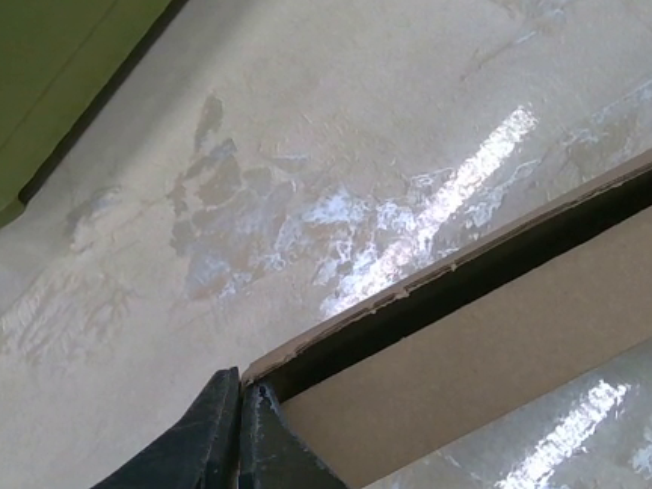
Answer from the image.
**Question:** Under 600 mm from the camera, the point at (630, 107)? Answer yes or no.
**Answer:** yes

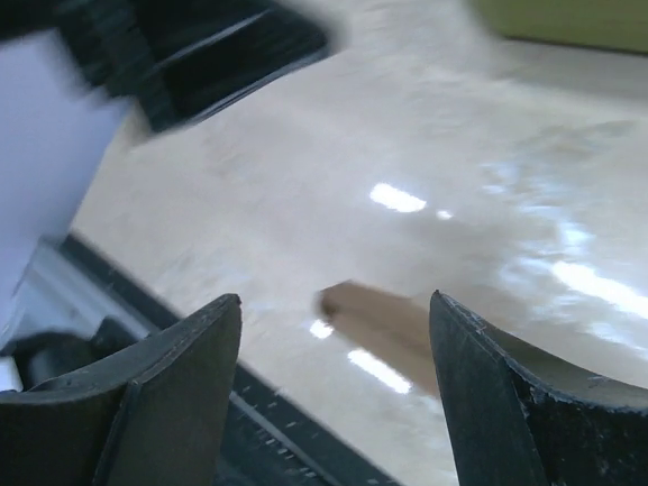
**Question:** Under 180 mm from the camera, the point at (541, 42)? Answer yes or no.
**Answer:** no

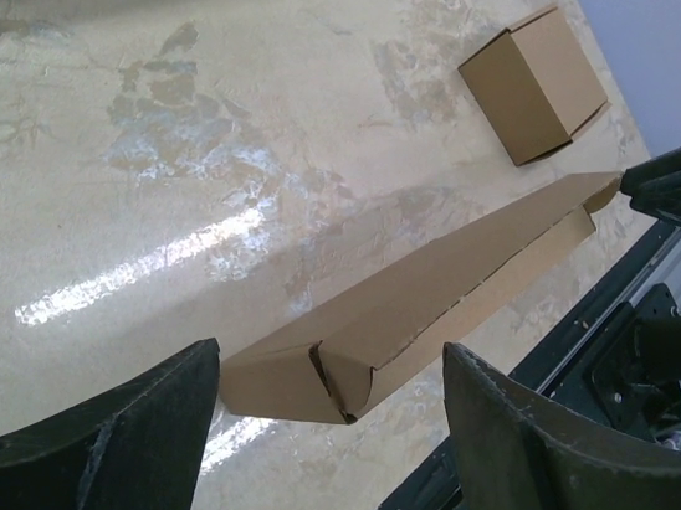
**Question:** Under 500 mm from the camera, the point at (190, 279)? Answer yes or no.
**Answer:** yes

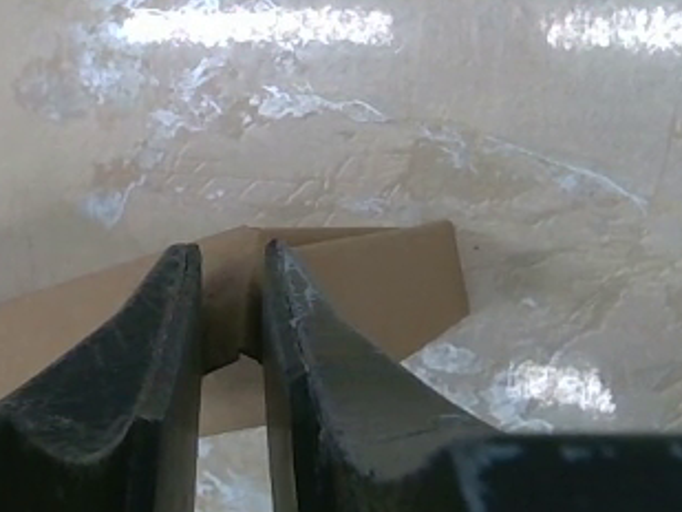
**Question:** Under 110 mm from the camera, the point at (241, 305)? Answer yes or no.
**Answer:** no

